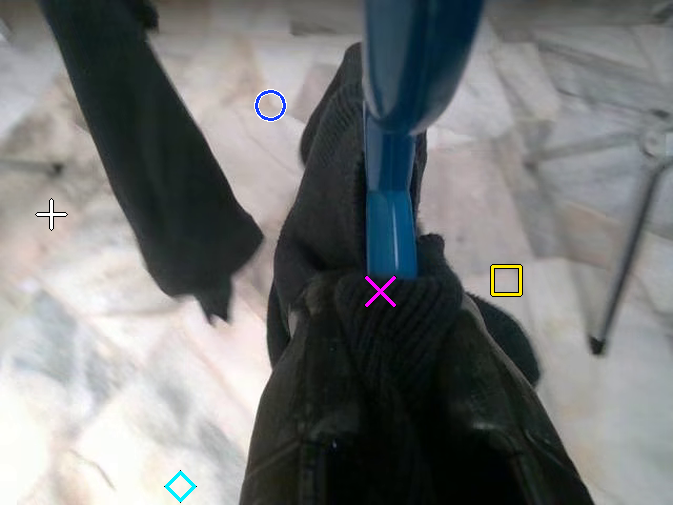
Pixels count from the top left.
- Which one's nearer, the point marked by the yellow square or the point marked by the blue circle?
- the point marked by the yellow square
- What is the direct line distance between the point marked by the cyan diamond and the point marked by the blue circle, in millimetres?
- 821 mm
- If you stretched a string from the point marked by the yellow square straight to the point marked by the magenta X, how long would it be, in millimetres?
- 824 mm
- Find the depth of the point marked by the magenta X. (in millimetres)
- 68 mm
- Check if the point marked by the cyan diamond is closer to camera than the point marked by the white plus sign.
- yes
